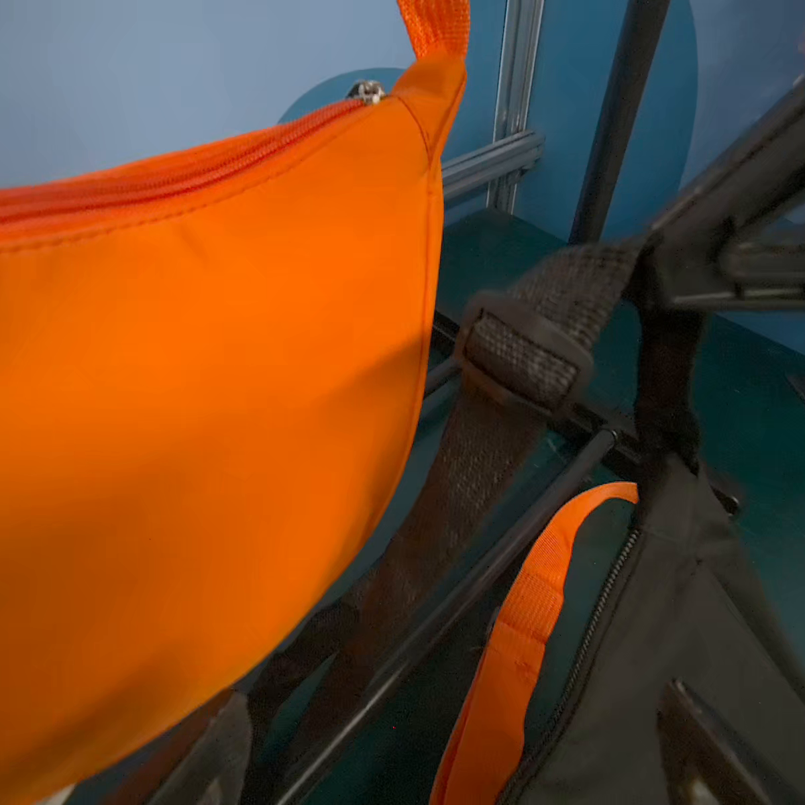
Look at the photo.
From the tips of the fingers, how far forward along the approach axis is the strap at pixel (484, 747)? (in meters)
About 0.10 m, forward only.

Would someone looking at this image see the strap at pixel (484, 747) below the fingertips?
Yes.

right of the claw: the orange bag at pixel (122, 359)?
no

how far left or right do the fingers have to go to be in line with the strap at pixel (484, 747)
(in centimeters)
Probably 2 cm right.

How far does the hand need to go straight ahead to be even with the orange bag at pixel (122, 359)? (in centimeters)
4 cm.

